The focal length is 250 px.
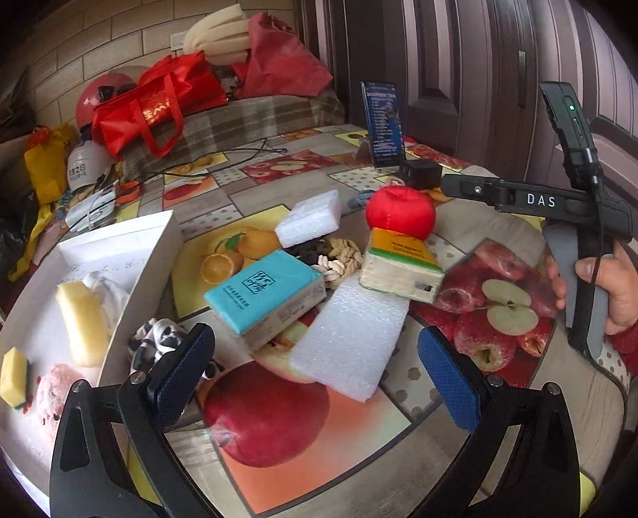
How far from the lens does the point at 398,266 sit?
0.142 meters

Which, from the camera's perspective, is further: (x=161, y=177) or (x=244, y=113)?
(x=244, y=113)

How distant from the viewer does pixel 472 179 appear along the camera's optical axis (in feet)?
0.470

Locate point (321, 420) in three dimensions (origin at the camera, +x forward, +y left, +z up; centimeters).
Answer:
(11.7, -0.4, -9.0)

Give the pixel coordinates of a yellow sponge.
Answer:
(12, 382)

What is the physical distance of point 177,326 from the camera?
0.130 meters

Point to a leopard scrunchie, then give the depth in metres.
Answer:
(155, 342), 0.117 metres

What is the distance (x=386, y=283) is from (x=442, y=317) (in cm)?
6.0

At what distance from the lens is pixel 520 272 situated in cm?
18.9

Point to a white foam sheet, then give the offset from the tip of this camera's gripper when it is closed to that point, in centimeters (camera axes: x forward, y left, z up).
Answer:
(355, 331), offset (0.9, -2.4, -0.7)

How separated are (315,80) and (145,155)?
1.811ft

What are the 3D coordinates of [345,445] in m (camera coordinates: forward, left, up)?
(0.104, -0.016, -0.100)

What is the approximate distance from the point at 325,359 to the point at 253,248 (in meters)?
0.150

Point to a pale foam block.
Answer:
[82,318]

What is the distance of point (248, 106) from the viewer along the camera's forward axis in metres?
0.606

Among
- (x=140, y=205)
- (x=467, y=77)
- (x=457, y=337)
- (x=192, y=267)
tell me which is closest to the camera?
(x=457, y=337)

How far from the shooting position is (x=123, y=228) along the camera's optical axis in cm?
23.7

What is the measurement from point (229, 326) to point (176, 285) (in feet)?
0.344

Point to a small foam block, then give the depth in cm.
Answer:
(311, 218), 19.6 cm

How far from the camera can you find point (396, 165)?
39.7 cm

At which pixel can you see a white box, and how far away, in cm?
(159,255), 19.4 cm

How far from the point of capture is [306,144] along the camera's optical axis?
532 mm

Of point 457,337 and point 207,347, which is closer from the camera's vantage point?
point 207,347
